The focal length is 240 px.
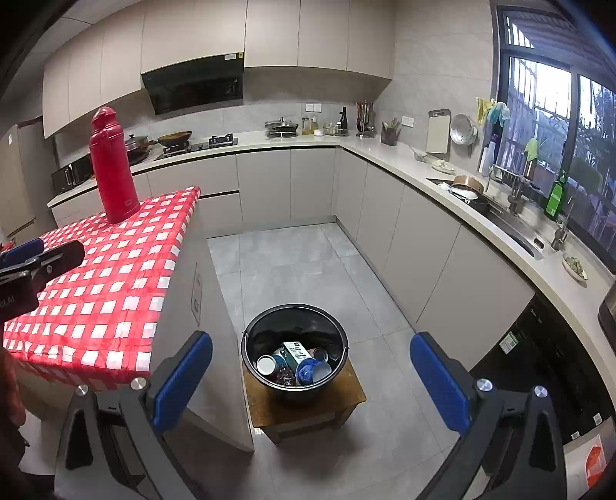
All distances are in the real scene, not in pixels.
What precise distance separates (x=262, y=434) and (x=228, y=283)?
1057mm

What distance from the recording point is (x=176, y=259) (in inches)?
17.82

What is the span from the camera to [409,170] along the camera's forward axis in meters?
1.179

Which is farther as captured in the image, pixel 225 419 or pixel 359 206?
pixel 359 206

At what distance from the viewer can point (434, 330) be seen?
3.668 feet

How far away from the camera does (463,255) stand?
2.808ft

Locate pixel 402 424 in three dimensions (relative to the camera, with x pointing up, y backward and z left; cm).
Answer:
(-77.2, -88.7, -44.6)

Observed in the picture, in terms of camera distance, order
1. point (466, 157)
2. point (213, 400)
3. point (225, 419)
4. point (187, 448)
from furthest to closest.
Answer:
point (466, 157) → point (187, 448) → point (225, 419) → point (213, 400)

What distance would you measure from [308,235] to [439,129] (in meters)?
1.455

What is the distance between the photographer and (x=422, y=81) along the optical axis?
1.318 metres

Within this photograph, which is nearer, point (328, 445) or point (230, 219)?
point (328, 445)

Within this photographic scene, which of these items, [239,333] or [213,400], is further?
[239,333]

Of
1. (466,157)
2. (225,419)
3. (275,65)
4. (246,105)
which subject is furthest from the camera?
(246,105)

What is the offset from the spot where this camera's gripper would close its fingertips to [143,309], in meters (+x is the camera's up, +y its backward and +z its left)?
(-0.038, -0.187, 0.279)

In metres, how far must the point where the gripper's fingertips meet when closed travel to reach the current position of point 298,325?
0.528

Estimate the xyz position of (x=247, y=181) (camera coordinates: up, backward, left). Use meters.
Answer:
(0.692, -1.827, 0.524)

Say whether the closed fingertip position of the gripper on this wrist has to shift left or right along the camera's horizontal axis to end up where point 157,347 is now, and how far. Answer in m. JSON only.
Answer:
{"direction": "left", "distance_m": 0.232}

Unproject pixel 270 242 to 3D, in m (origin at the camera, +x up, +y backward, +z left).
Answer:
(0.191, -2.022, 0.343)

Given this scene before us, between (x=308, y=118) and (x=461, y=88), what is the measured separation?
1.434 meters

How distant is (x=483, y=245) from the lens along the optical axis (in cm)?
73.8

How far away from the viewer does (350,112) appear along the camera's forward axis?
212.9cm

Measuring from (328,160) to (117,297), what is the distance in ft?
6.272

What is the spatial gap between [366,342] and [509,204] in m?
1.176

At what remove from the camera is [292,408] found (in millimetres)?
601

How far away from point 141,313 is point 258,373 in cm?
26.5

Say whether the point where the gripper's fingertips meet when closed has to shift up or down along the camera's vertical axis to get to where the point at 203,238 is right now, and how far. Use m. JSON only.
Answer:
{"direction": "up", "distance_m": 0.134}

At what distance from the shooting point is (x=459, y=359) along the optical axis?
0.925m
